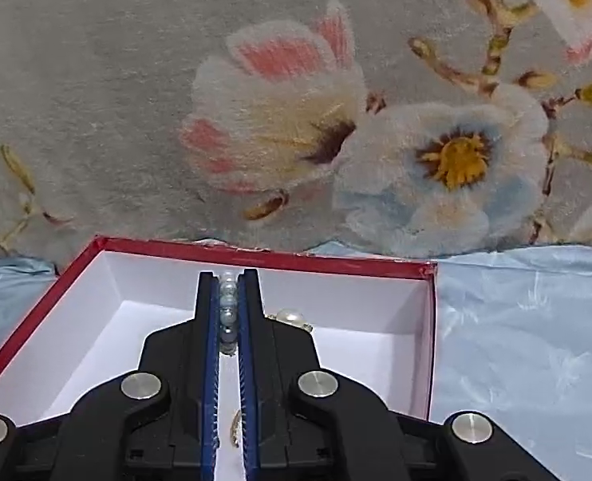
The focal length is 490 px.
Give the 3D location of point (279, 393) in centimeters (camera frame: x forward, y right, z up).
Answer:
(8.6, -0.2, -2.7)

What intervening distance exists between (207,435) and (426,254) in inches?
18.81

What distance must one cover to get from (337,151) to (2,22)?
0.350m

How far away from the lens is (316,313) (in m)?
0.459

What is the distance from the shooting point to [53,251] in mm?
591

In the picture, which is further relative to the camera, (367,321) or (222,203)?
(222,203)

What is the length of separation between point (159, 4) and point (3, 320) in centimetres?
40.0

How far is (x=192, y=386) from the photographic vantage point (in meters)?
0.085

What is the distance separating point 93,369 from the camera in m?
0.447

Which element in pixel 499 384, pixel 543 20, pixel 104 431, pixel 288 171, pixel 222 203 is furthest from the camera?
pixel 222 203

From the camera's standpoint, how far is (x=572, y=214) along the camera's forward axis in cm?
47.4

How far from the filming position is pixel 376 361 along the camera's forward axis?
433 mm

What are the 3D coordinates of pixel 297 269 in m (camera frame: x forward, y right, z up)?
(0.429, 0.002, -0.025)

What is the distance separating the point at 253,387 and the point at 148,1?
369 mm

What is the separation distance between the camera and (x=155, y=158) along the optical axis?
1.568 ft

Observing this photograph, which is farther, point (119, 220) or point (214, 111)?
point (119, 220)

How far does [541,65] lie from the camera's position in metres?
0.367
